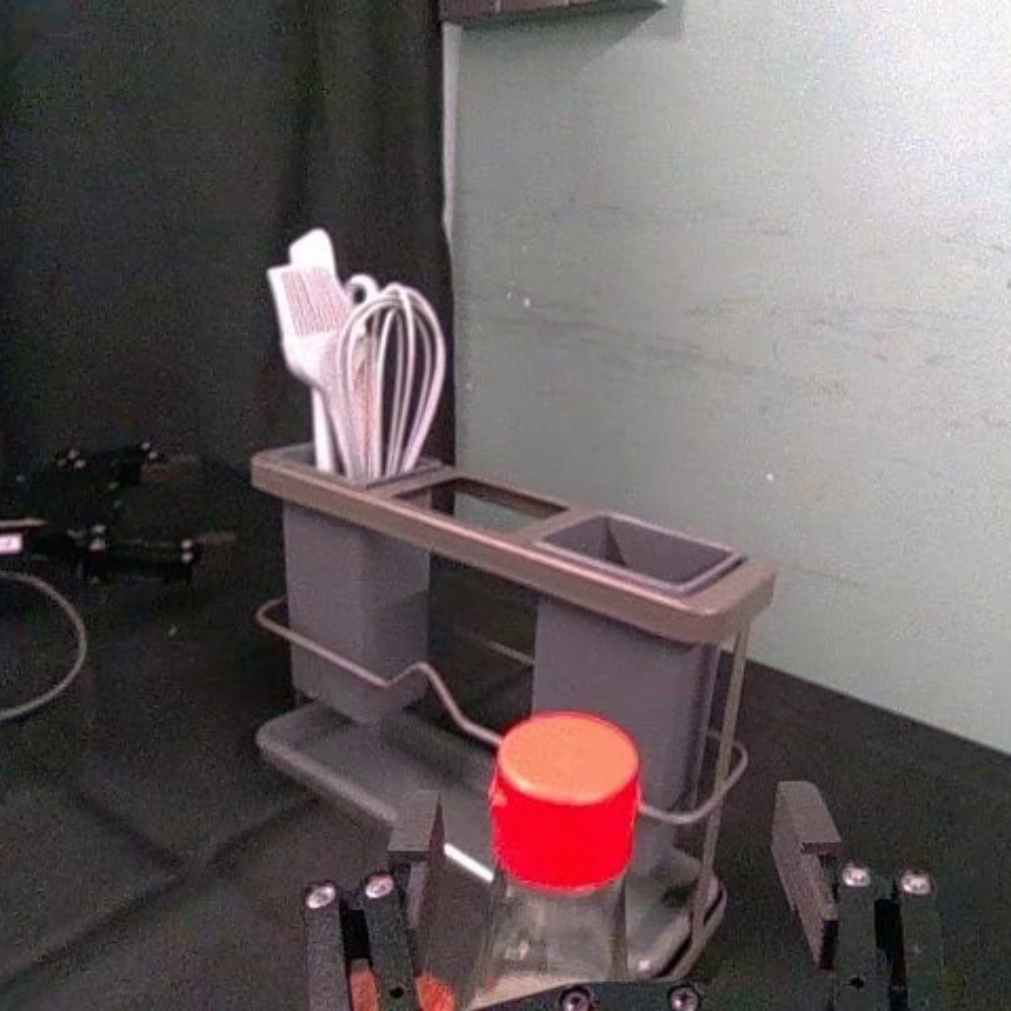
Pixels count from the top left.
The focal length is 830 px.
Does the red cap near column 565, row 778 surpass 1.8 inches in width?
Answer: No.
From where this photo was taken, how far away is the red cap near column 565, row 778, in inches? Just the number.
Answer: 6.4
